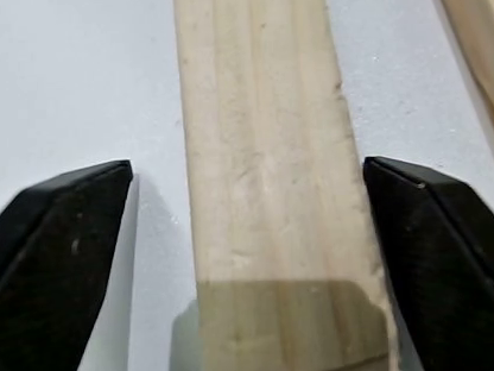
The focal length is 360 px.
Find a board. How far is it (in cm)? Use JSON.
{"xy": [299, 326], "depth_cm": 6.9}
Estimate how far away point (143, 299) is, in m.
0.097
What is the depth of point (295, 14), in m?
0.089
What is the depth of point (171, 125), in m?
0.110
